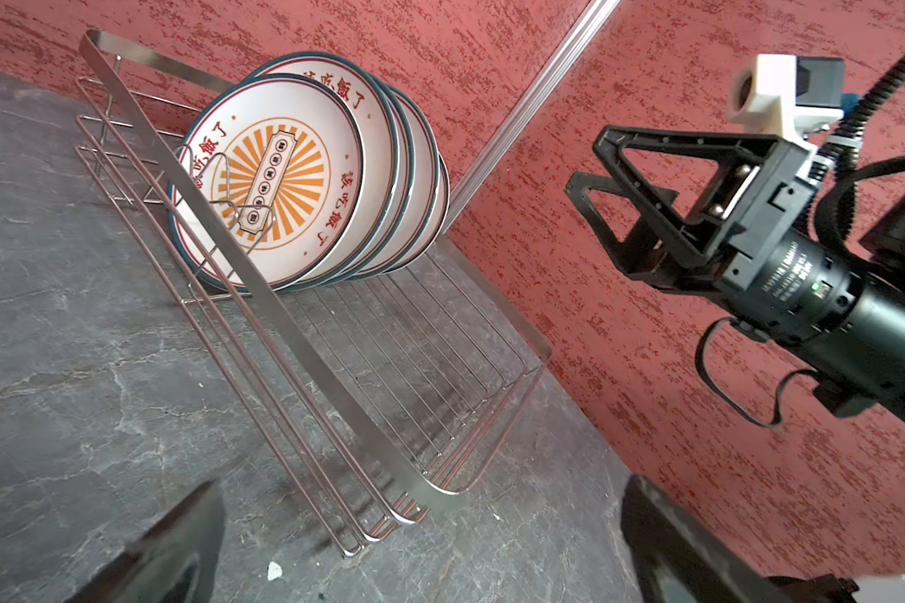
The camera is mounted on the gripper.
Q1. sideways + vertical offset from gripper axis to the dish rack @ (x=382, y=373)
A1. 3.9 cm to the left and 18.9 cm down

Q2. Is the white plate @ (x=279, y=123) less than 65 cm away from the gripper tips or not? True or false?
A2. true

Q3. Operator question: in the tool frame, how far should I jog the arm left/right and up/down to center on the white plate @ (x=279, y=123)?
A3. 12.2 cm to the left and 3.8 cm up

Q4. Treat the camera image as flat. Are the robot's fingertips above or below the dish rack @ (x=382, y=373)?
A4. below

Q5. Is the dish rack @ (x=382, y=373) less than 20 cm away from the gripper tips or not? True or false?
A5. false

